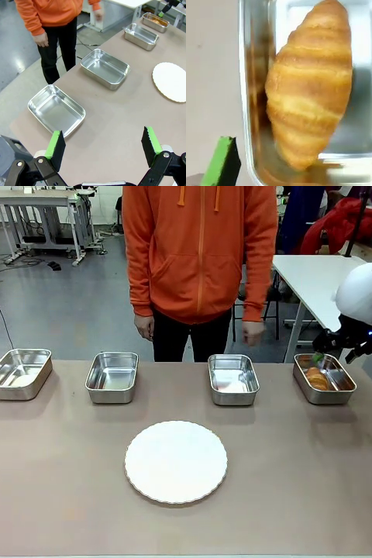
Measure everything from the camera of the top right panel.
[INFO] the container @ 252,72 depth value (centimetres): 21.5
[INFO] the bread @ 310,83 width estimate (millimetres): 67
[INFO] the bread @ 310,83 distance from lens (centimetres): 20.6
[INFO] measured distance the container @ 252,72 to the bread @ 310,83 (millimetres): 46
